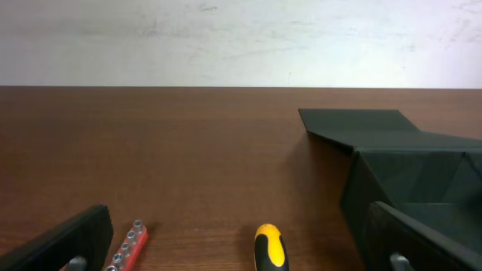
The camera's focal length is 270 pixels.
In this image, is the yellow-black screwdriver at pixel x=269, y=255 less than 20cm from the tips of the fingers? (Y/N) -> Y
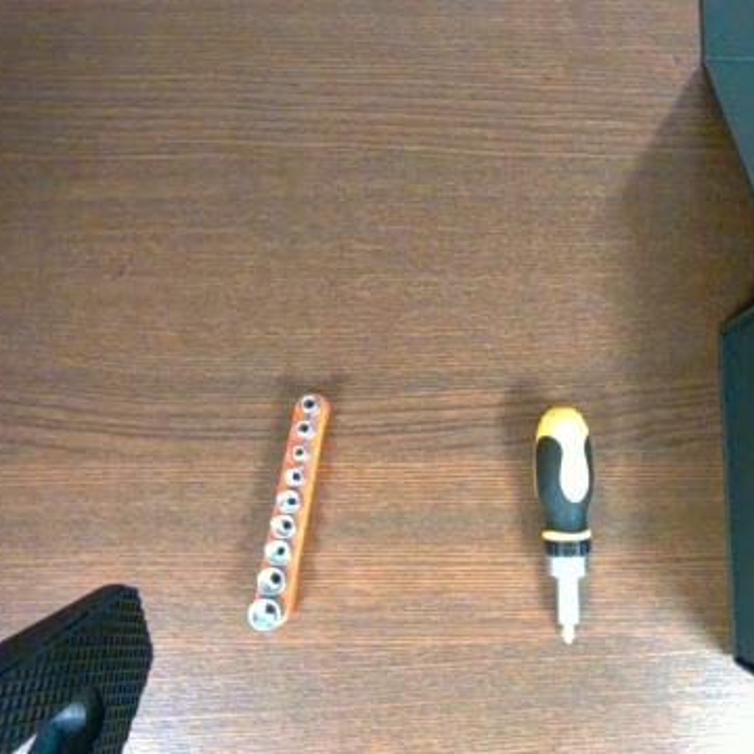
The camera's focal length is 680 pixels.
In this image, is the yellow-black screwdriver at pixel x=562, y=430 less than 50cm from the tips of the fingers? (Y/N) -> Y
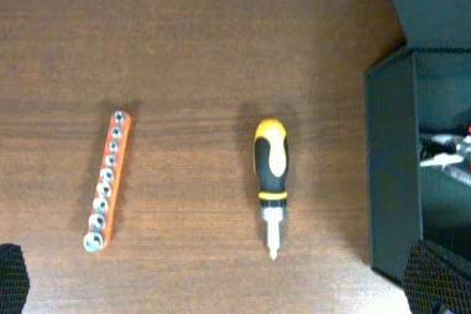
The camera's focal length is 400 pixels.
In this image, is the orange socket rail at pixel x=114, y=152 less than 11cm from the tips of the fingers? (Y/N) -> N
